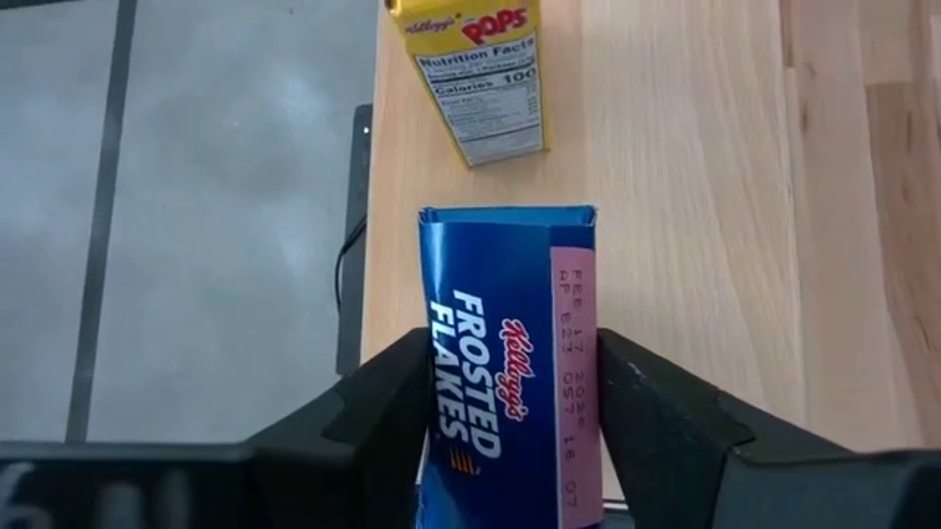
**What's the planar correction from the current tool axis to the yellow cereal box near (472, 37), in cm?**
1.1 centimetres to the left / 7.1 centimetres up

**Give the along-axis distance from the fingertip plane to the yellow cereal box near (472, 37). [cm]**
5.0 centimetres

